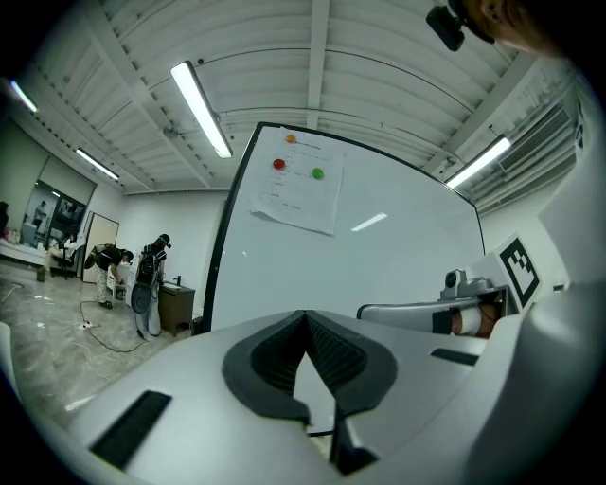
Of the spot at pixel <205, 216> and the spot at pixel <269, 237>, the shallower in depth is the spot at pixel <269, 237>.
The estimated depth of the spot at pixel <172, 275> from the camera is 213.3 cm.
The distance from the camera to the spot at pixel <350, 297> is 29.7 cm.
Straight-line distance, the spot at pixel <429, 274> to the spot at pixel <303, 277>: 38.7 cm.
